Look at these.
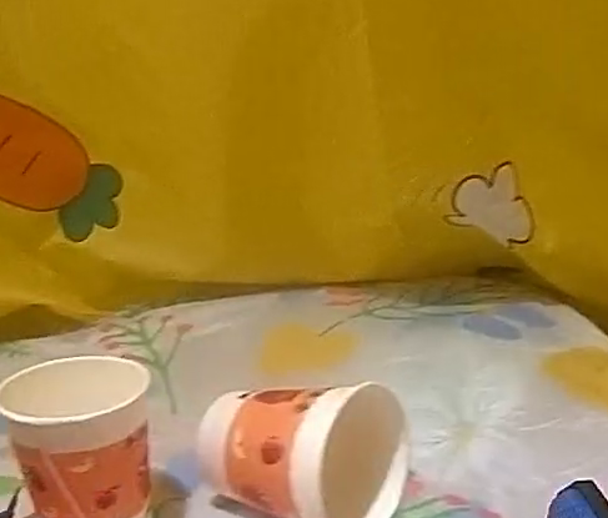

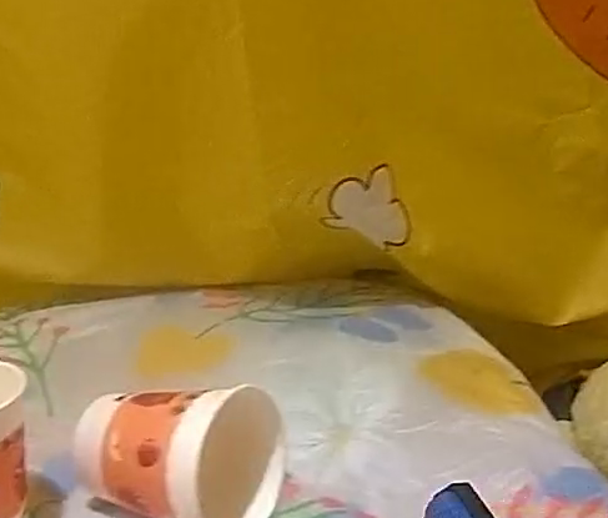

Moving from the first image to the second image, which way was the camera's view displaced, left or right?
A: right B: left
A
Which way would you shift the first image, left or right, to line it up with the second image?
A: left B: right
A
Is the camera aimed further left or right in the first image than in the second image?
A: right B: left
B
